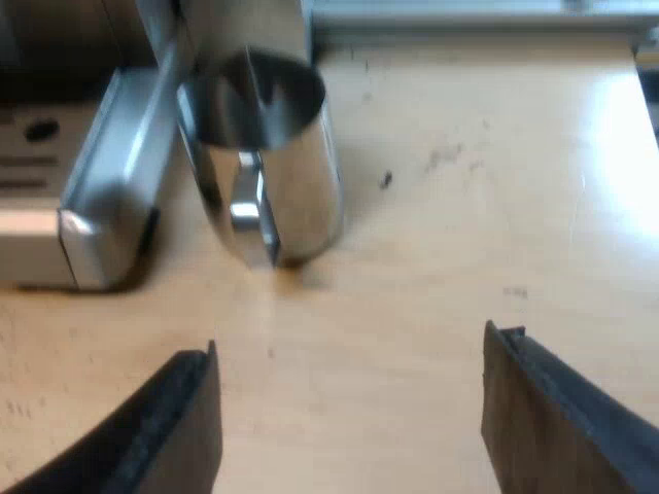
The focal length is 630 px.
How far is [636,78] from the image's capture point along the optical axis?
1.373 ft

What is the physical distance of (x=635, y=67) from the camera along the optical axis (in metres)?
0.429

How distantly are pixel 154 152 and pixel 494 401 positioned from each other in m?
0.298

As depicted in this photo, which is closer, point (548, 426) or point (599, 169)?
point (548, 426)

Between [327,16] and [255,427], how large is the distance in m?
0.298

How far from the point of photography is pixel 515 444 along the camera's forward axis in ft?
0.351

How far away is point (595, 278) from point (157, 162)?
0.252 m

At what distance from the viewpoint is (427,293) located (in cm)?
33.0

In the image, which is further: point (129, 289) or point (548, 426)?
point (129, 289)

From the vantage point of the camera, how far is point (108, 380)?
31.1cm

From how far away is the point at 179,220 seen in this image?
1.220ft

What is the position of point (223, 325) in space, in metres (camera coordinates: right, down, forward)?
(-0.059, 0.035, 0.326)

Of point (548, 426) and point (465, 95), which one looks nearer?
point (548, 426)

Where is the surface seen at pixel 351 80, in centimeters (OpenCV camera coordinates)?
(0.9, -12.3, 43.8)

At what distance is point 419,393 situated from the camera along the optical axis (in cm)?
29.6

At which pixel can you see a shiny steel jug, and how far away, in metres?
(263, 154), 0.281 metres

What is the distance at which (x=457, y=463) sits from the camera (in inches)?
10.84
